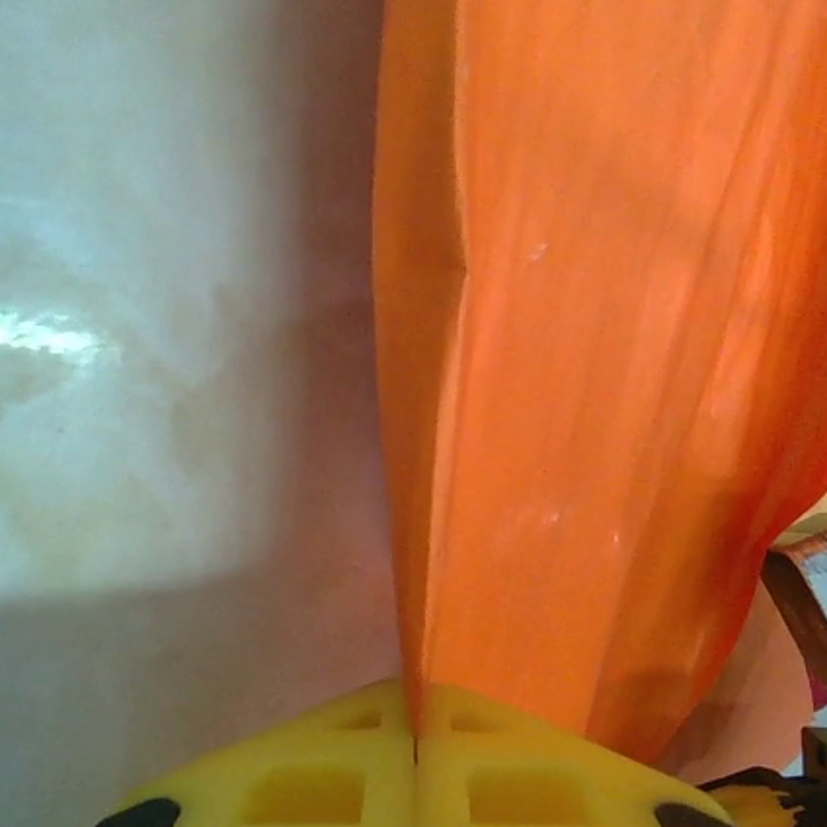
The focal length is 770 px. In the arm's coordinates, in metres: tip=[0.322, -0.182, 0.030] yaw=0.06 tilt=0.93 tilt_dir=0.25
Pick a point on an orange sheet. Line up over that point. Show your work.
Orange sheet: at (685, 199)
Where the gripper would land: (319, 672)
Error right in the image ~ 0.084 m
Error up in the image ~ 0.061 m
Image right, in the arm's axes = (cos(yaw), sin(yaw)) = (cos(0.06), sin(0.06)) = (0.998, 0.060)
Image up, in the arm's axes = (-sin(yaw), cos(yaw)) = (-0.060, 0.998)
Move = error right * image right + error up * image up = 0.084 * (0.998, 0.060) + 0.061 * (-0.060, 0.998) = (0.080, 0.066) m
Target = tip + move = (0.322, -0.182) + (0.080, 0.066) = (0.402, -0.116) m
Length of the move = sqrt(0.080**2 + 0.066**2) = 0.104 m
Already lined up (within 0.02 m)? 0.104 >= 0.02, so no
